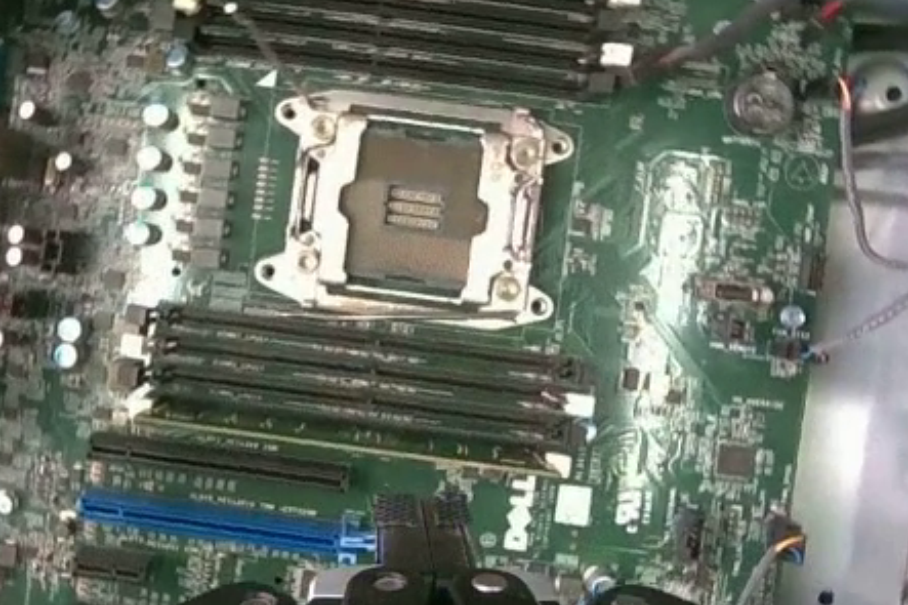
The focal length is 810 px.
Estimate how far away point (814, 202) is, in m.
0.278
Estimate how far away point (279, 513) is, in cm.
28.2
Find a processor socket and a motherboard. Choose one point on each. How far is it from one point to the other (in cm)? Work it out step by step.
Processor socket: pixel (415, 204), depth ≈ 27.9 cm
Motherboard: pixel (367, 224), depth ≈ 27.8 cm
Gap in the image plane ≈ 1.8 cm
Depth gap = 27.9 - 27.8 = 0.1 cm
Total distance = √(gap in the image plane² + depth gap²) = √(1.8² + 0.1²) = 1.8 cm
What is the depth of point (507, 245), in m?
0.276
